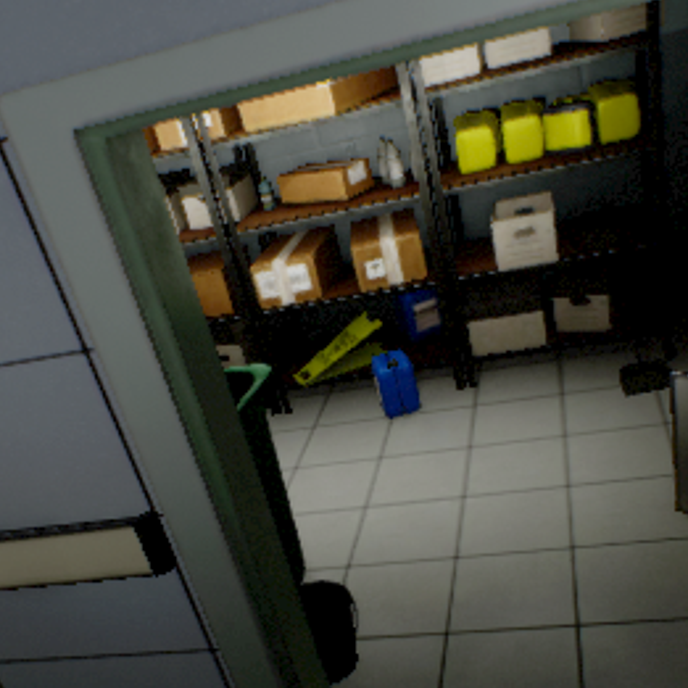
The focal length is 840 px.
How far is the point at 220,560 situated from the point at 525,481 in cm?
221

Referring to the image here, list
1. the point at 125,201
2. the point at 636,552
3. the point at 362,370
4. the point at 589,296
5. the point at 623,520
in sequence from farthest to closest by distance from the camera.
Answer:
the point at 362,370
the point at 589,296
the point at 623,520
the point at 636,552
the point at 125,201

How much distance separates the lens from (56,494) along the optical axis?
2292mm

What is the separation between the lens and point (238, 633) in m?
2.34

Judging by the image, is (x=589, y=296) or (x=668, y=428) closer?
(x=668, y=428)

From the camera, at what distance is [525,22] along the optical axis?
166 centimetres

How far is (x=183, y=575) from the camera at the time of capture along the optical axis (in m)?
2.33

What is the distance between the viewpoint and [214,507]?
2192 mm

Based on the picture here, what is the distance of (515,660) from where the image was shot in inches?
116

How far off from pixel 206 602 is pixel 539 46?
3.56 meters

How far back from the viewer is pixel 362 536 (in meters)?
3.96

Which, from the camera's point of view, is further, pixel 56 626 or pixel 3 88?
pixel 56 626

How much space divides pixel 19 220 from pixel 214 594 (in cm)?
109

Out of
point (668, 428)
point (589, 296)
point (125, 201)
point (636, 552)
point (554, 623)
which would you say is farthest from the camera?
point (589, 296)

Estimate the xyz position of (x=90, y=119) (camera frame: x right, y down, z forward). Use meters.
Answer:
(-0.52, -0.44, 1.86)

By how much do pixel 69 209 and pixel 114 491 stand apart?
29.7 inches

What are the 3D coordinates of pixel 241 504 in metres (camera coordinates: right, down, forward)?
(-0.28, 0.44, 2.23)

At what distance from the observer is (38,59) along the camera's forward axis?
6.08 feet

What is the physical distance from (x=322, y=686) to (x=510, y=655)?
31.1 inches

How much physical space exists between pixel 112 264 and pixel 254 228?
3183mm

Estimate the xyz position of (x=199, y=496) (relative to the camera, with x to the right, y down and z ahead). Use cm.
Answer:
(-38, 41, 218)

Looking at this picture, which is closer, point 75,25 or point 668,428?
point 75,25

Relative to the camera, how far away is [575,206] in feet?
17.9
